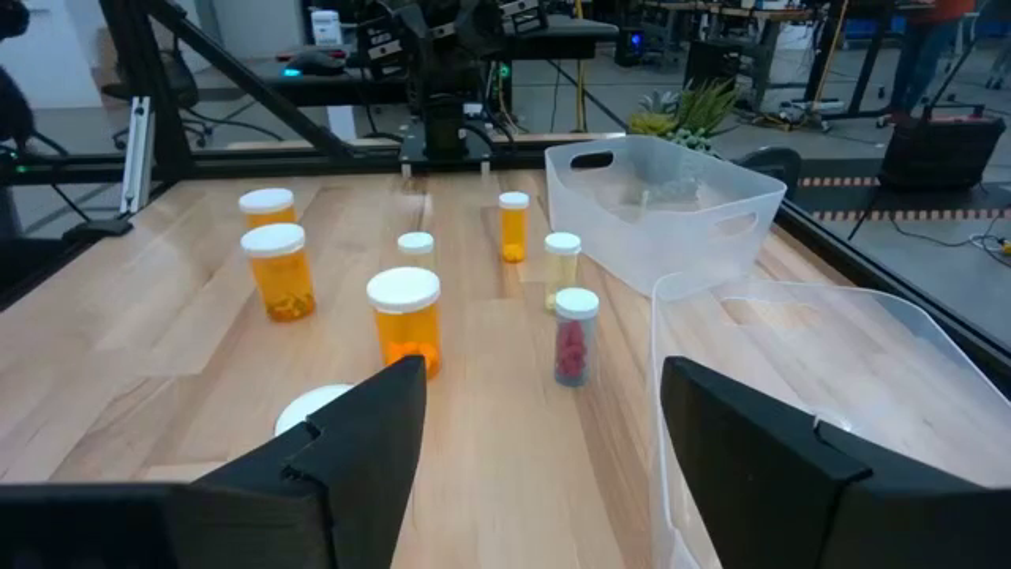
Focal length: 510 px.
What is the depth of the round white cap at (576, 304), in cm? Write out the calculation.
True size ≈ 2.5 cm
Endpoints: (556, 304), (597, 304)
Apparent size = 597 - 556 = 41 px
Depth = focal length · true size / apparent size = 510 · 2.5 / 41 = 31.1 cm
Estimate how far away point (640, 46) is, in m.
5.048
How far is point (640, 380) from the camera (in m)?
0.339
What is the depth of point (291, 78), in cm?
99.9
